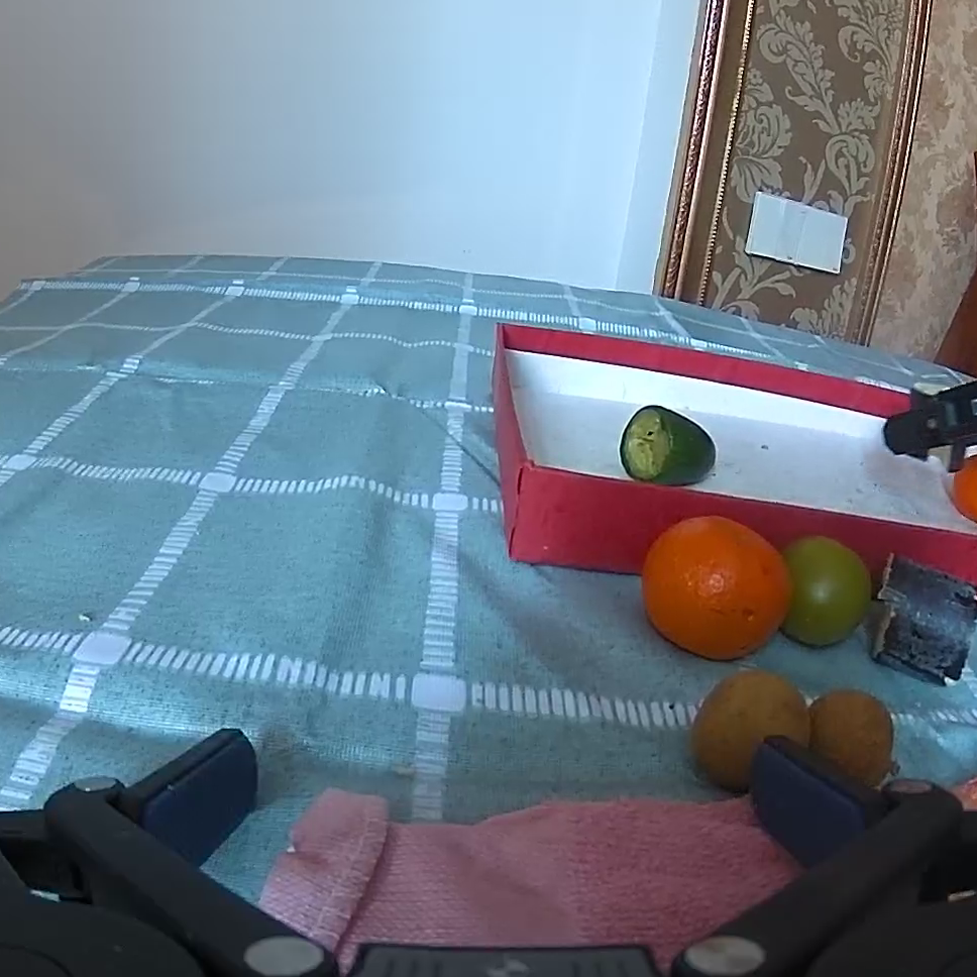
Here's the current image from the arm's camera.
(1) To push the small orange near (714, 581) off the nearer of the photo's left and right edges, which side of it do I poke, right or left?
1) left 2) right
Solution: 1) left
(2) Laying a cloth over one half of the frame, left or right, which half leaves the brown fruit near (747, 710) covered?
1) right 2) left
Solution: 1) right
